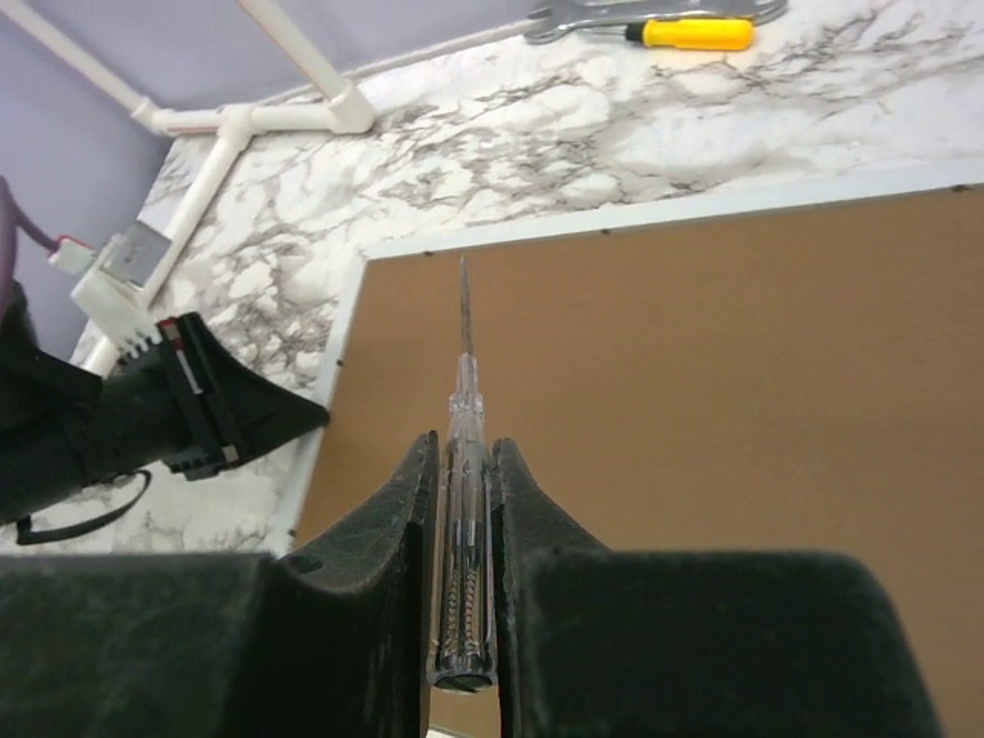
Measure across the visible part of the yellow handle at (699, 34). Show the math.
True size ≈ 8.1 cm
Edges: (643, 34), (752, 34)
Apparent size = 752 - 643 = 109 px
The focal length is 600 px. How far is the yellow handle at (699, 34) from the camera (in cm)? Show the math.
Distance from the camera = focal length * true size / apparent size = 600 * 8.1 / 109 = 44.6 cm
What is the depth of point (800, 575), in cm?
3.3
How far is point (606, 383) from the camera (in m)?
0.367
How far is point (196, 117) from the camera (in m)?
0.735
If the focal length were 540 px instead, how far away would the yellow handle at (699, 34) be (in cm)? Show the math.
Distance from the camera = focal length * true size / apparent size = 540 * 8.1 / 109 = 40.1 cm
